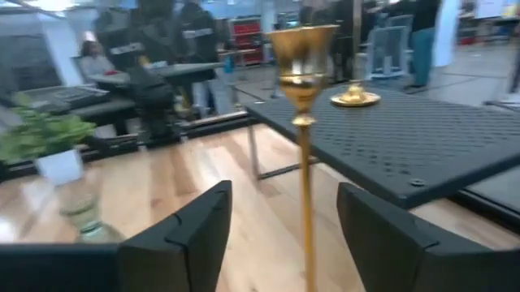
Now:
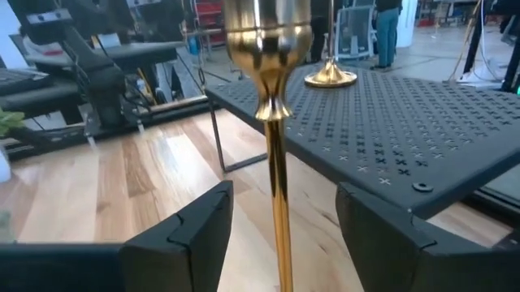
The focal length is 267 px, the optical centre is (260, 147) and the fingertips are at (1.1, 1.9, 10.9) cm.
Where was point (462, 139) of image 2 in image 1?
[460, 150]
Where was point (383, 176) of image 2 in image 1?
[388, 174]
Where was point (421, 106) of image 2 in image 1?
[433, 124]
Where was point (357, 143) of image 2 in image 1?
[371, 151]
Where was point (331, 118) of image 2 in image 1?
[352, 132]
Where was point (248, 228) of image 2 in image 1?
[279, 229]
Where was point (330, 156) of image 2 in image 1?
[347, 160]
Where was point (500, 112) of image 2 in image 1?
[502, 129]
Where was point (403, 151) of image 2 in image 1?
[407, 157]
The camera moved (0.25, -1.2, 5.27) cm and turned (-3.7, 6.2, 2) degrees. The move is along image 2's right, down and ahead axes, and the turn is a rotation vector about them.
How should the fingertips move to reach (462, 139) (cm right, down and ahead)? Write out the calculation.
Same point in image 1: (460, 150)
Lens distortion: small
Corrected for the turn = (460, 150) rotated by (3.7, -6.2, -2) degrees = (418, 127)
Shift in x = 418 - 462 = -44 px
Pixels from centre = 418 - 260 = 158 px
Depth = (focal length · move right - pixels from centre · move ahead) / shift = (267 · 0.25 - 158 · 5.27) / (-44) = (66.75 - 832.66) / (-44) = -765.91 / (-44) = 17.4 cm
Right of the camera = (x - centre x) · depth / focal length = (462 - 260) · 17.4 / 267 = 13.2 cm
Down from the camera = (y - centre y) · depth / focal length = (139 - 147) · 17.4 / 267 = -0.5 cm
Offset = (right, down, depth) - fingertips = (13.2, -0.5, 17.4) - (1.1, 1.9, 10.9) = (12.1, -2.4, 6.5) cm
Would closing now pinch that exact spot? no
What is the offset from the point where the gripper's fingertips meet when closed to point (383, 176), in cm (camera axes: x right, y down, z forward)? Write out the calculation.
Same point in image 1: (388, 174)
Lens distortion: small
Corrected for the turn = (388, 174) rotated by (3.7, -6.2, -2) degrees = (354, 152)
Shift in x = 354 - 383 = -29 px
Pixels from centre = 354 - 260 = 94 px
Depth = (focal length · move right - pixels from centre · move ahead) / shift = (267 · 0.25 - 94 · 5.27) / (-29) = (66.75 - 495.38) / (-29) = -428.63 / (-29) = 14.8 cm
Right of the camera = (x - centre x) · depth / focal length = (383 - 260) · 14.8 / 267 = 6.8 cm
Down from the camera = (y - centre y) · depth / focal length = (176 - 147) · 14.8 / 267 = 1.6 cm
Offset = (right, down, depth) - fingertips = (6.8, 1.6, 14.8) - (1.1, 1.9, 10.9) = (5.7, -0.3, 3.9) cm
Would closing now pinch that exact spot? no
